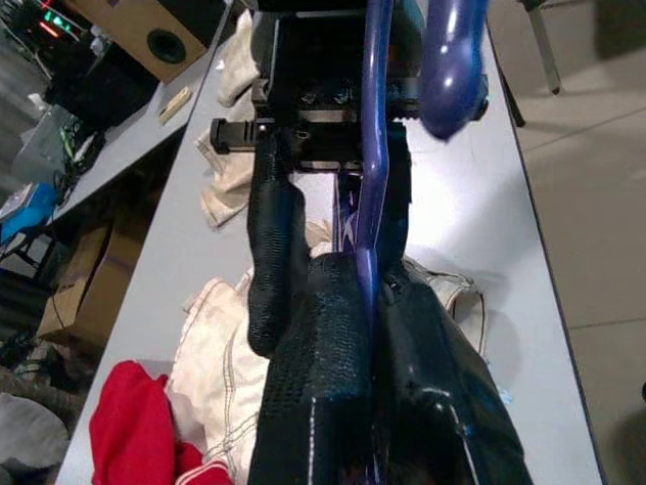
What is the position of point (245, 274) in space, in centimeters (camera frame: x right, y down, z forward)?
(-10.0, 4.3, 54.1)

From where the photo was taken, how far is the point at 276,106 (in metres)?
0.142

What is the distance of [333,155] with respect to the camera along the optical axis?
15.1 centimetres

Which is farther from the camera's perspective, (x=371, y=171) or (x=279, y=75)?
(x=279, y=75)

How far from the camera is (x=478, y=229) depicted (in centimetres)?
36.9

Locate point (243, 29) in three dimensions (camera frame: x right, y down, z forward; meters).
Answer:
(-0.148, -0.397, 0.770)

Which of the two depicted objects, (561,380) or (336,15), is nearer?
(336,15)

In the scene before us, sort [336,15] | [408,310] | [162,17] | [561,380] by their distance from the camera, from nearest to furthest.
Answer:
[408,310], [336,15], [561,380], [162,17]

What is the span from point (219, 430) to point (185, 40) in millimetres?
1127

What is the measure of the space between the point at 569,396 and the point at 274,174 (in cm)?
25.2

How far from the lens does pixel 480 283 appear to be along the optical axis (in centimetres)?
34.3

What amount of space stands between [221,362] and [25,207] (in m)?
1.289

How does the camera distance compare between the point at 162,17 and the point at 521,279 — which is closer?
the point at 521,279

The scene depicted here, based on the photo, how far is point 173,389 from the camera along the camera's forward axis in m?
0.461

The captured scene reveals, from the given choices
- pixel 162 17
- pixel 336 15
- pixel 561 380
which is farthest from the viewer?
pixel 162 17

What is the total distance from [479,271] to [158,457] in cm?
32.1

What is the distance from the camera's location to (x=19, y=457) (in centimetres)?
104.2

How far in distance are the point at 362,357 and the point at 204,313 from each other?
457 millimetres

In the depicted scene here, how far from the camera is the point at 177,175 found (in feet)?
2.813

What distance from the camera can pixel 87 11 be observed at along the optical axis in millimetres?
1087

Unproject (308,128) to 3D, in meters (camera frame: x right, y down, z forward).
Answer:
(-0.005, -0.039, 0.143)

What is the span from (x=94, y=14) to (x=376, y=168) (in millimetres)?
1327

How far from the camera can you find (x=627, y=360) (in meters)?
0.839
